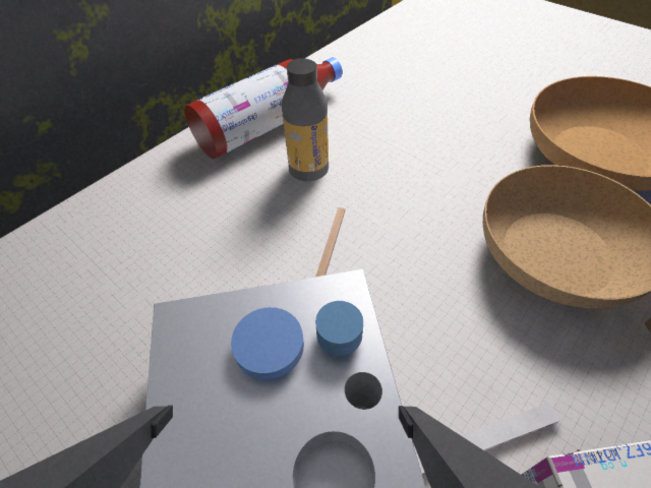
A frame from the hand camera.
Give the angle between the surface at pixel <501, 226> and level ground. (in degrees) 30
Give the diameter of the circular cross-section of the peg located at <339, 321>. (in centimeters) 3.3
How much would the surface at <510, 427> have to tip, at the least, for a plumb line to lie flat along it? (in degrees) 90
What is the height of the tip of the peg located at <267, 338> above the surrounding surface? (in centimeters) 1.1
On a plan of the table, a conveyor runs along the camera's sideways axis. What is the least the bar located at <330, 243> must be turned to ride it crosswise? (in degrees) 16
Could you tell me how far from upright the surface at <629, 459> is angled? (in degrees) 90
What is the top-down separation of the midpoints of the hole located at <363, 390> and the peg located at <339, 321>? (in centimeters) 4.3
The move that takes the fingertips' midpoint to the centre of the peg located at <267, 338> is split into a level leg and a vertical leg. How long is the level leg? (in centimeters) 9.0
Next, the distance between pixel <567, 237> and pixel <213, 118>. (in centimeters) 39.9
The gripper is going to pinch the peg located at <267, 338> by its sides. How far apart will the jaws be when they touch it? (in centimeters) 4.9
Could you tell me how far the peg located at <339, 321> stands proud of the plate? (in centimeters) 1.9
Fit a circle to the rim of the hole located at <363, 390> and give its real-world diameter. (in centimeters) 2.5
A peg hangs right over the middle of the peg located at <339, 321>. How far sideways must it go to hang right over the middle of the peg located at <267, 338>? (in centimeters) 5.1
